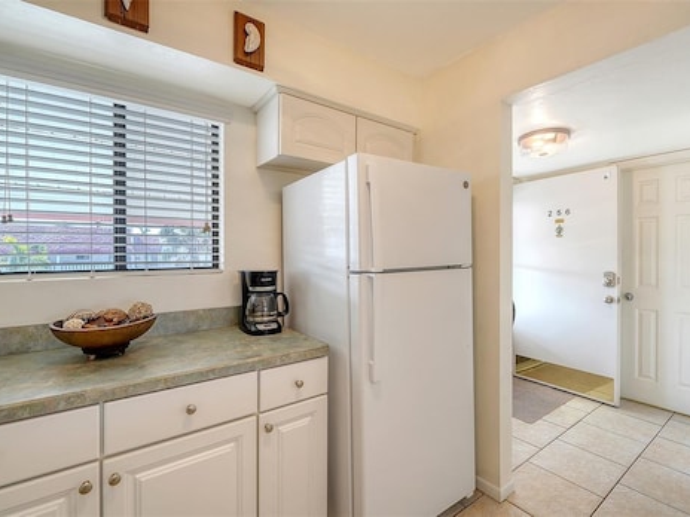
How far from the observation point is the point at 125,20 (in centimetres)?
127

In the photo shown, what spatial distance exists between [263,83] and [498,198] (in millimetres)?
1338

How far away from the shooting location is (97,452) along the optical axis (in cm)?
103

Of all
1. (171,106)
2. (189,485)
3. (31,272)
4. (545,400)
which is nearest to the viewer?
(189,485)

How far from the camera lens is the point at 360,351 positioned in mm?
1373

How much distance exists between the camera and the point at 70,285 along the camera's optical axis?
4.88ft

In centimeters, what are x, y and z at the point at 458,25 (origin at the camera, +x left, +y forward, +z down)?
(-59, 168, -120)

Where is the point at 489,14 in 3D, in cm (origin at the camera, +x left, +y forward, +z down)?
(-71, 159, -119)

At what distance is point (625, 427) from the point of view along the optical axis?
250 cm

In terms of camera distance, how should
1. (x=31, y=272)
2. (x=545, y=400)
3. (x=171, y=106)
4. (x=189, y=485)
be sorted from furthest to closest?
(x=545, y=400)
(x=171, y=106)
(x=31, y=272)
(x=189, y=485)

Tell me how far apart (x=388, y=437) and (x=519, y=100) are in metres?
1.83

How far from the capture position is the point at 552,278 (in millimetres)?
3278

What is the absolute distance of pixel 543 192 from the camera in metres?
3.31

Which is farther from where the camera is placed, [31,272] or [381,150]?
[381,150]

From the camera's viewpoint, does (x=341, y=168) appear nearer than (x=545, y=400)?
Yes

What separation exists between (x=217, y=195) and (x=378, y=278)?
43.0 inches

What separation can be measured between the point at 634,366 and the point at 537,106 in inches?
102

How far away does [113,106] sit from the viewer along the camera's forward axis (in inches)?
63.9

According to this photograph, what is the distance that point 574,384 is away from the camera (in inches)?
128

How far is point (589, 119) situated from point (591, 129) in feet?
0.70

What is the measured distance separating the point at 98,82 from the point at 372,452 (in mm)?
2055

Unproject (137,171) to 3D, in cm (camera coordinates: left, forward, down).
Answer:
(104, 169, -44)
